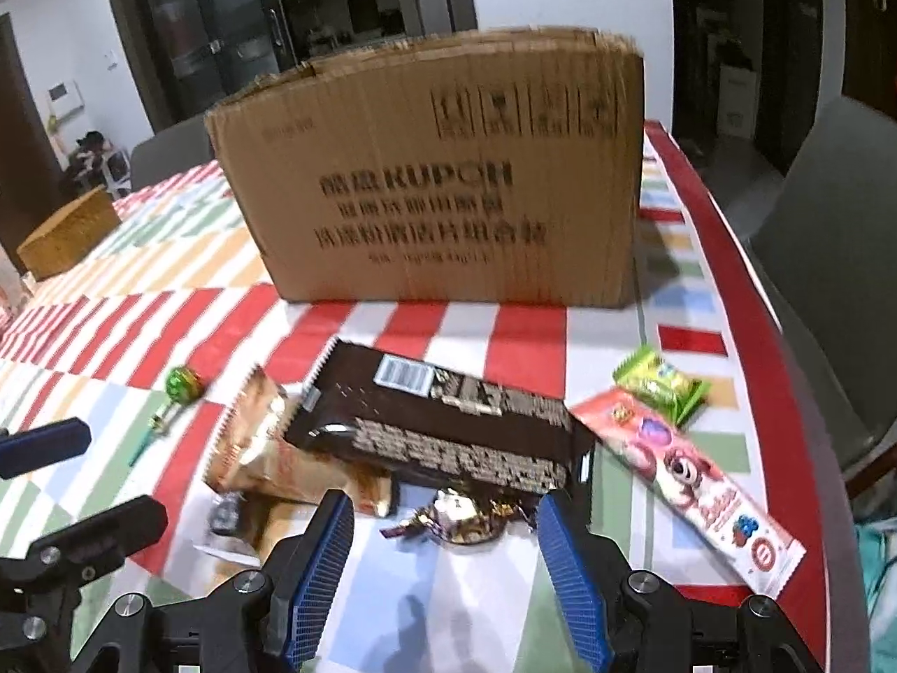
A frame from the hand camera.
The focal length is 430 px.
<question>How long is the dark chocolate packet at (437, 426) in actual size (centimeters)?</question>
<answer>about 12.5 centimeters</answer>
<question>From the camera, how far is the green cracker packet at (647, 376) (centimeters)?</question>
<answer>about 19.2 centimeters</answer>
